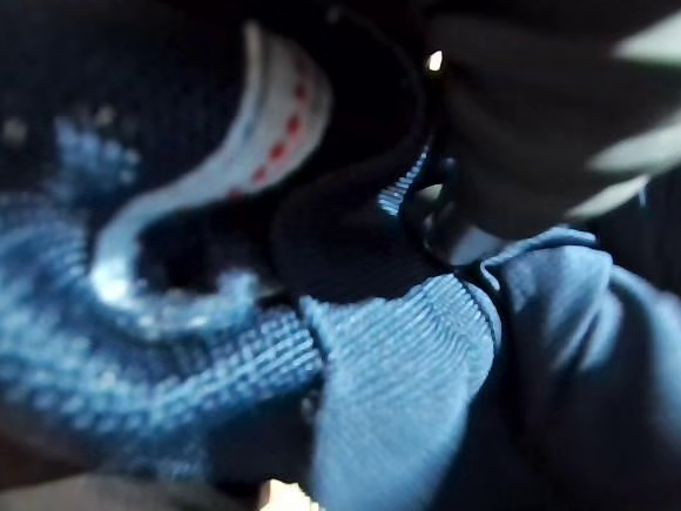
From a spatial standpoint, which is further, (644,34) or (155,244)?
(155,244)

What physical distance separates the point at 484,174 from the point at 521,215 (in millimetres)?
15

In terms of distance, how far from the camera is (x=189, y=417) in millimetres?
74

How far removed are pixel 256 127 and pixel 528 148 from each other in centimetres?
5.8

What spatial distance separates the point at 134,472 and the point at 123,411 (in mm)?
19

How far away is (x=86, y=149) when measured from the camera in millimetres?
74

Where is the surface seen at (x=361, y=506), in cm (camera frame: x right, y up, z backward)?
(0.5, -5.7, -8.2)

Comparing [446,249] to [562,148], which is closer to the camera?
[562,148]

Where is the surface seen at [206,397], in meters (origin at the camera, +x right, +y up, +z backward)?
(-0.028, -0.029, -0.075)

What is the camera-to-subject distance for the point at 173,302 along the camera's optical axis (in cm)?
7.6

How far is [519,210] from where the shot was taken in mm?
81

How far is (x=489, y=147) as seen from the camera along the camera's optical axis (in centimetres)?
6.9

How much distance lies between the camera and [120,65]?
7.6 centimetres

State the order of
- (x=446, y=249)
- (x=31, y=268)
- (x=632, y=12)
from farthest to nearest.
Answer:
(x=446, y=249), (x=31, y=268), (x=632, y=12)

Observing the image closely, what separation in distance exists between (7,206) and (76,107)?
2.3 centimetres

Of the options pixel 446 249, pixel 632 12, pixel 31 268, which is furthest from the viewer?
pixel 446 249

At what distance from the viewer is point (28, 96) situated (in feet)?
0.23

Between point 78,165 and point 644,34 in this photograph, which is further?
point 78,165

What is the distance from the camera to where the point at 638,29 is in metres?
0.04

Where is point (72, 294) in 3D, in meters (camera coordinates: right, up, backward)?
(-0.050, -0.007, -0.069)

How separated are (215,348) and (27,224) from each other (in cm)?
4.0

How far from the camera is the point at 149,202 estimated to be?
0.243 ft

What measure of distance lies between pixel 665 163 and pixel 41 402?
11.4 cm
